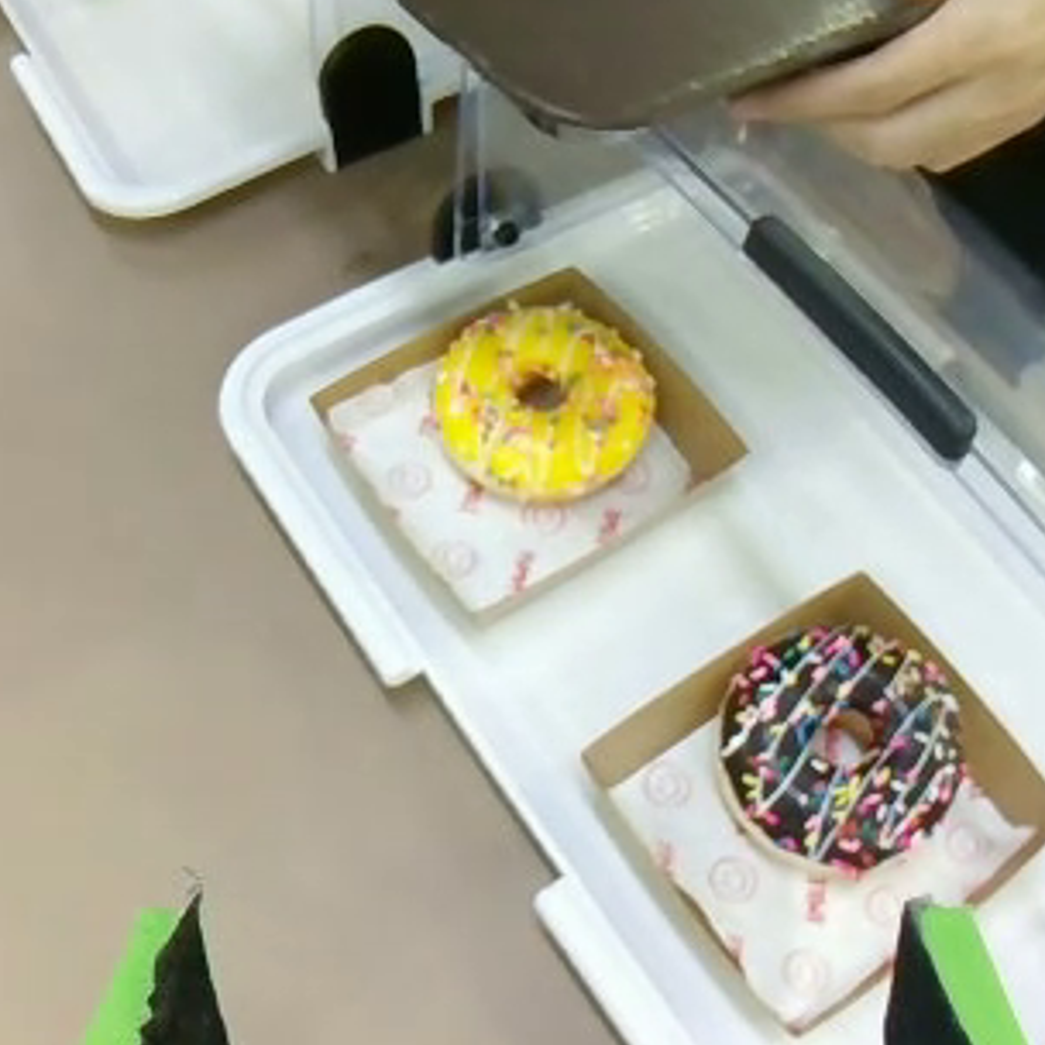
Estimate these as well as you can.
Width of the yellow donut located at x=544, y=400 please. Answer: About 9.2 centimeters
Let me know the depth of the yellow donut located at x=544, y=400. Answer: About 52.5 centimeters
